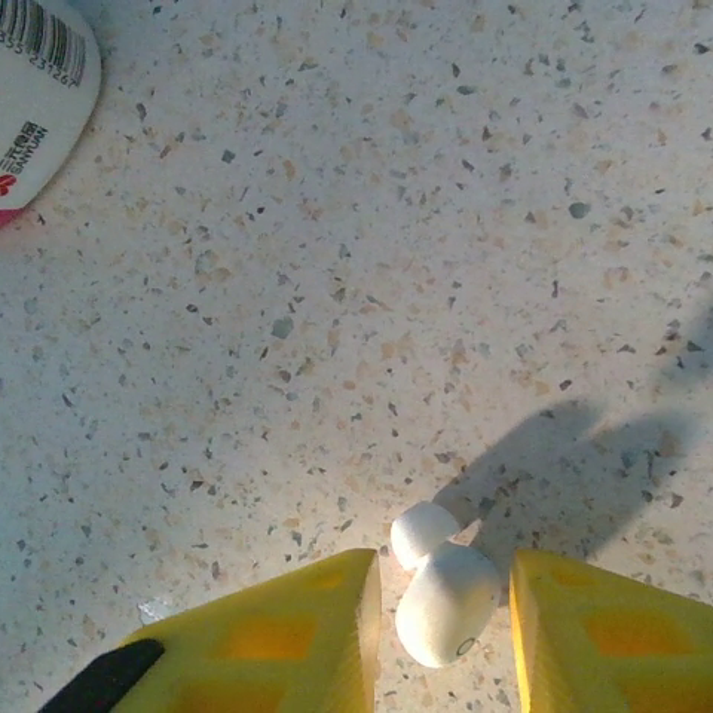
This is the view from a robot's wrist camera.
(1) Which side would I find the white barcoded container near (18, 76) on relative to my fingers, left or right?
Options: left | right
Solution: left
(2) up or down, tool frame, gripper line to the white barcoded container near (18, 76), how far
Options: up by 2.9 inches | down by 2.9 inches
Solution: up by 2.9 inches
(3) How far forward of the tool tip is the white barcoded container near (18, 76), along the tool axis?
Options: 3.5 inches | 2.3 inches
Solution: 2.3 inches
